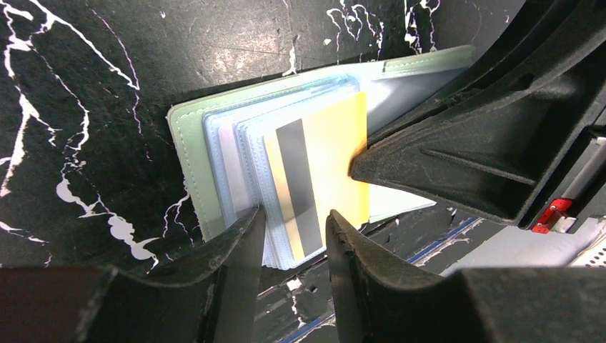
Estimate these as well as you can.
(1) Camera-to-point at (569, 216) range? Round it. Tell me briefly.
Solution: That's 13 cm.
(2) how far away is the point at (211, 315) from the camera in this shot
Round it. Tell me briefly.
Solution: The point at (211, 315) sits about 6 cm away.
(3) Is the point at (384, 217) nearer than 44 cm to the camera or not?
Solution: yes
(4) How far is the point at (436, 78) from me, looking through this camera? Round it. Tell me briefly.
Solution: About 17 cm from the camera.
